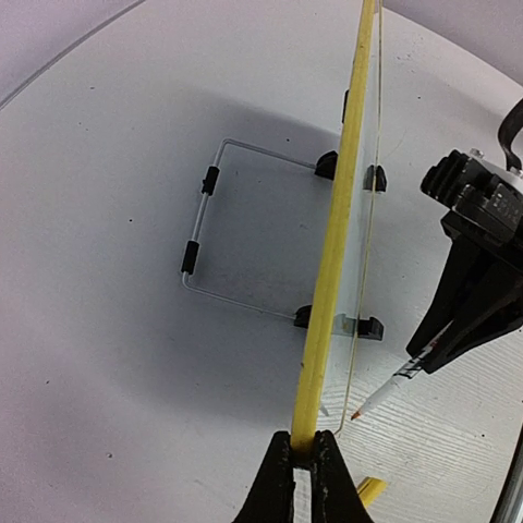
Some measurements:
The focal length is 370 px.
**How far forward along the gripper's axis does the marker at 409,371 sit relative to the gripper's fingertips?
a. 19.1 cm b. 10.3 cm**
b. 10.3 cm

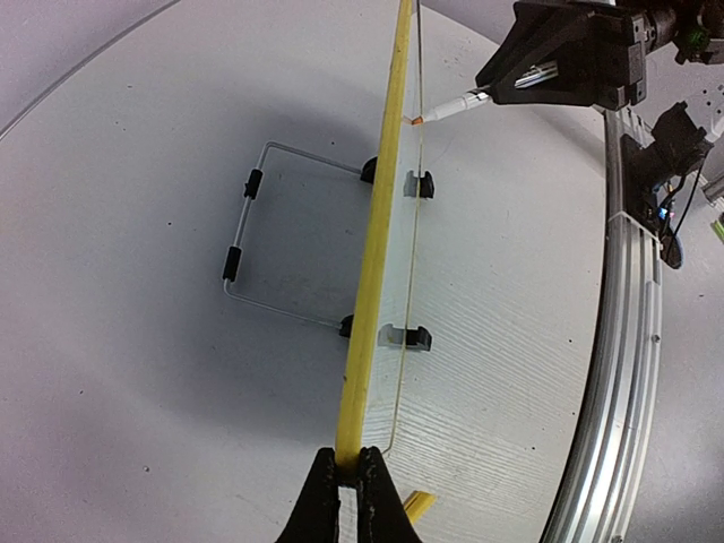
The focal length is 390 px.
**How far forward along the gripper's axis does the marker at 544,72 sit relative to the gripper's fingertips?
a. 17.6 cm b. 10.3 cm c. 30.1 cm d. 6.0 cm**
a. 17.6 cm

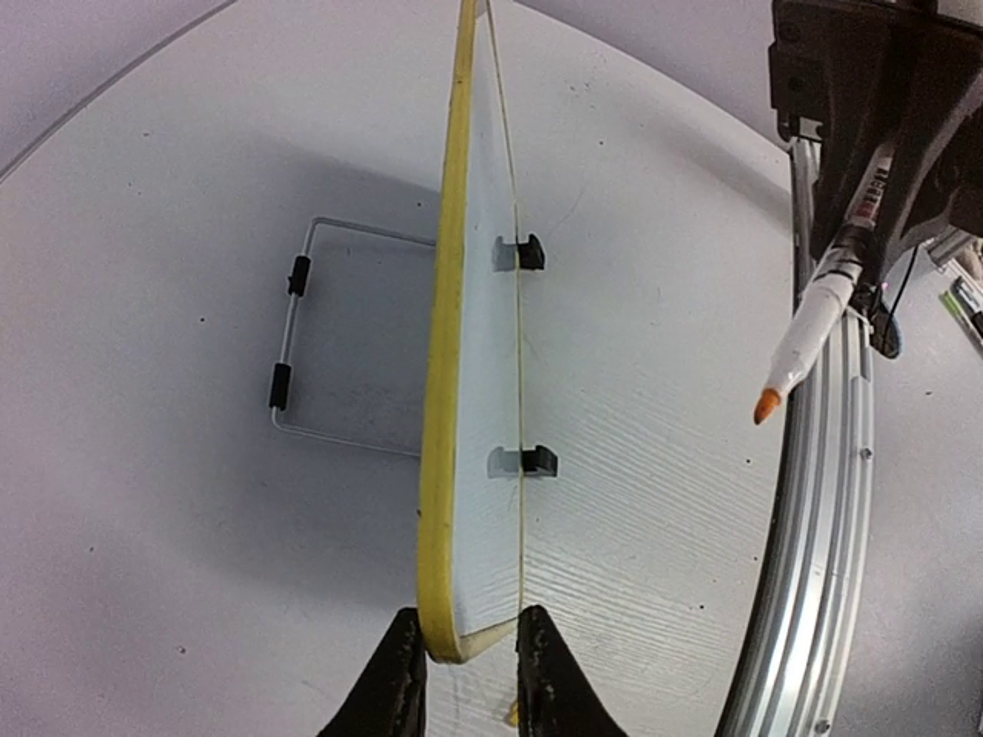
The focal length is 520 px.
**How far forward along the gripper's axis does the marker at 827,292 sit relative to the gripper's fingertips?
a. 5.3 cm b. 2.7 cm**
b. 2.7 cm

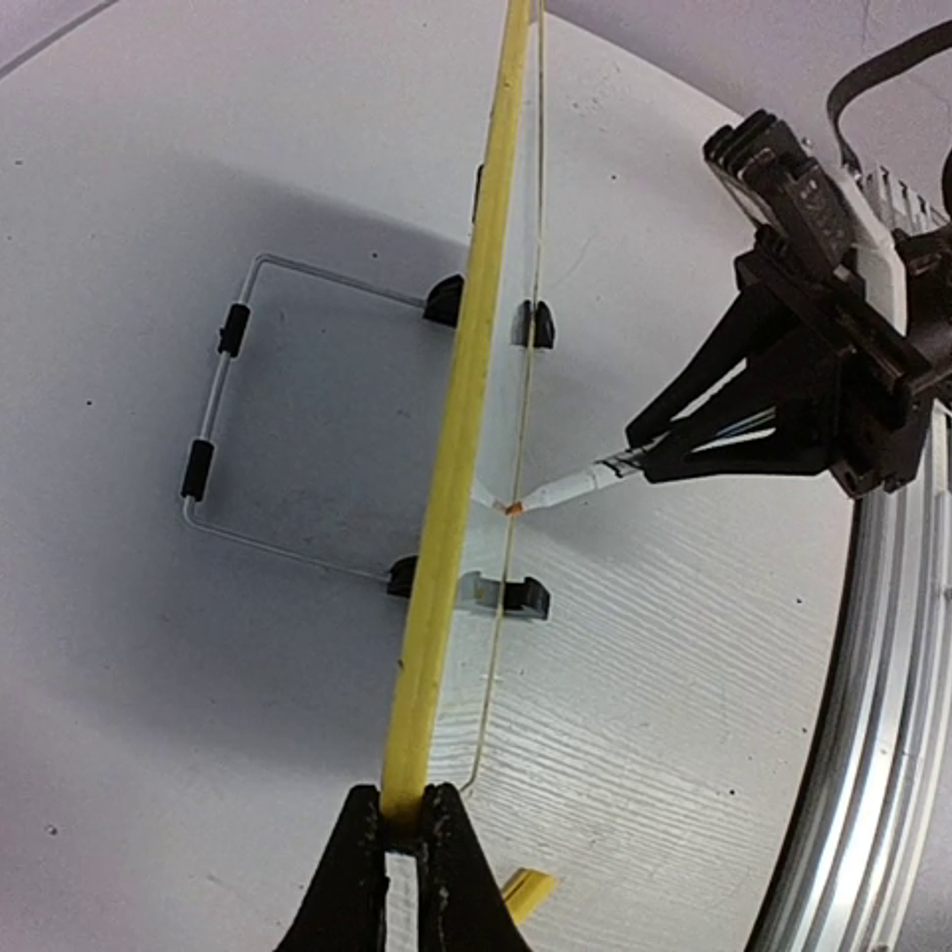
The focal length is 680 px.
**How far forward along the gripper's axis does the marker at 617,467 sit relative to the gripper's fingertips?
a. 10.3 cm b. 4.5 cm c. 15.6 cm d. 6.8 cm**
c. 15.6 cm

